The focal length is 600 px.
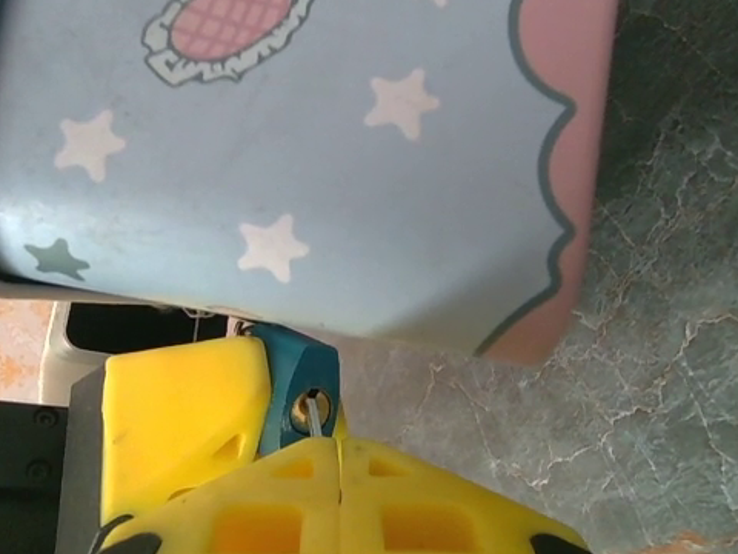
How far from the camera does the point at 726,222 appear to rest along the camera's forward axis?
131mm

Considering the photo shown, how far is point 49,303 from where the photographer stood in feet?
2.257

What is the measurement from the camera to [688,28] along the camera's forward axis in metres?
0.135

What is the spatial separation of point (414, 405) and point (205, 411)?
7.29 inches

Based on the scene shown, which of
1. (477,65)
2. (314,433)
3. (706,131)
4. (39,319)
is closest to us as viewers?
(477,65)

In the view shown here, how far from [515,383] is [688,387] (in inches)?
2.75

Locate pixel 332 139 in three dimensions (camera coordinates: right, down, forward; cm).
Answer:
(-0.4, -1.3, 5.8)

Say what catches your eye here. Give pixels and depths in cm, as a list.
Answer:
- padlock (302, 373): 11.1 cm
- key (315, 417): 11.0 cm

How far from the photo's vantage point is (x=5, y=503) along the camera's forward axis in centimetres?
14.7

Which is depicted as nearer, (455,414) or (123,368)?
(123,368)

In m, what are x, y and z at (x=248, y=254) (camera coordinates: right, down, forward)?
(-0.012, -0.002, 0.060)

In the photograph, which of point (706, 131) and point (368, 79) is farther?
point (706, 131)

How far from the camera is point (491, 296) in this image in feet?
0.200

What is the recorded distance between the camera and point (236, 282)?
6.2cm

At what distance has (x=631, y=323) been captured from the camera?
0.518ft

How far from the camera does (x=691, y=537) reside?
0.475 ft

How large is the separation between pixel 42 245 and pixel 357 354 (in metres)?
0.300

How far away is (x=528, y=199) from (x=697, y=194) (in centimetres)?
9.9
